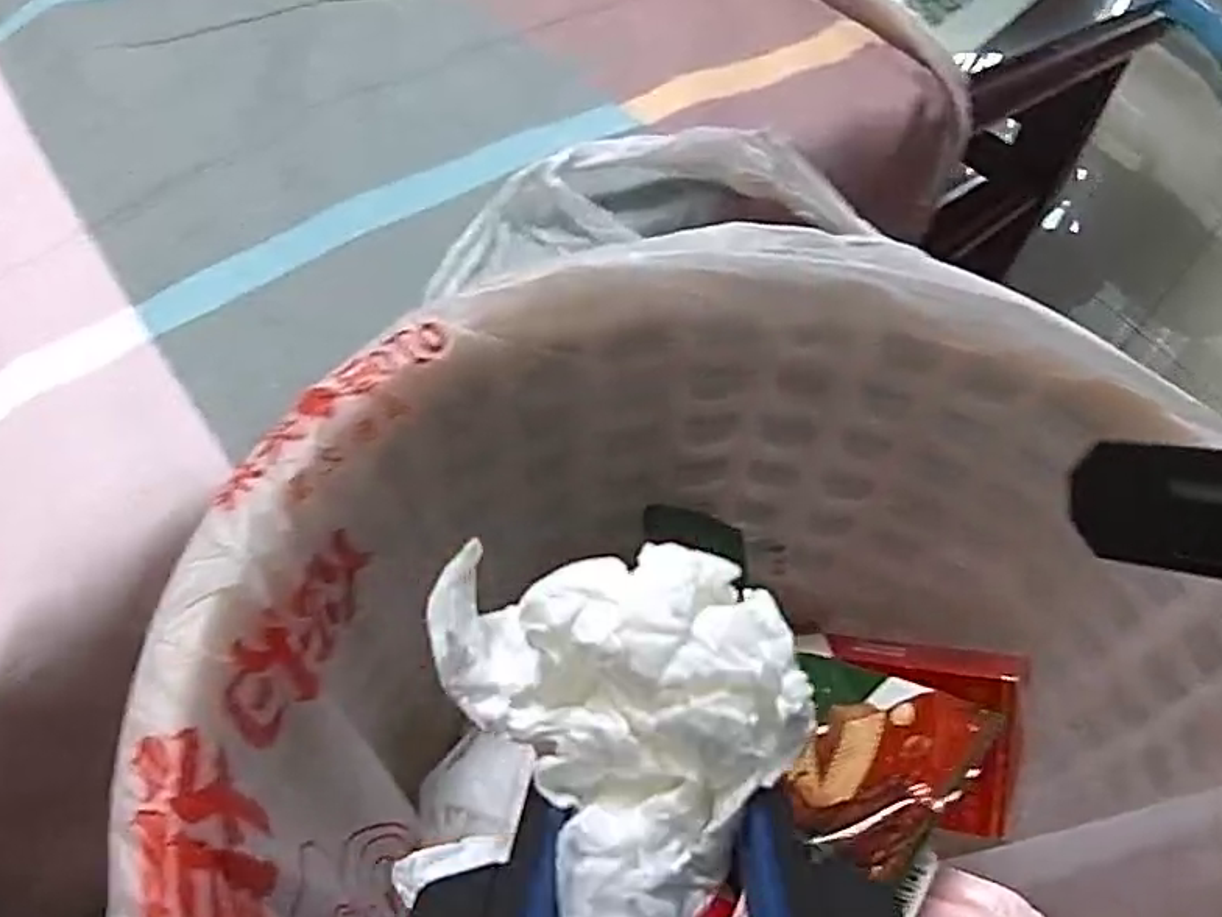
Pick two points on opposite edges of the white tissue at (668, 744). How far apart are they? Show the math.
Real span ~ 3.3 cm
Endpoints: (539, 788), (809, 697)
Span in pixels = sqrt((809 - 539)**2 + (788 - 697)**2) = 285 px
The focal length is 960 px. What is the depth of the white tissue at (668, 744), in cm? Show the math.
Distance = focal length * real span / span in pixels = 960 * 3.3 / 285 = 11.1 cm
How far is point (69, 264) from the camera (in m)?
0.21
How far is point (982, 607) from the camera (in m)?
0.29
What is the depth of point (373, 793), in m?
0.21
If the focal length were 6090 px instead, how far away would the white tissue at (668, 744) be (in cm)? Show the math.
Distance = focal length * real span / span in pixels = 6090 * 3.3 / 285 = 70.5 cm
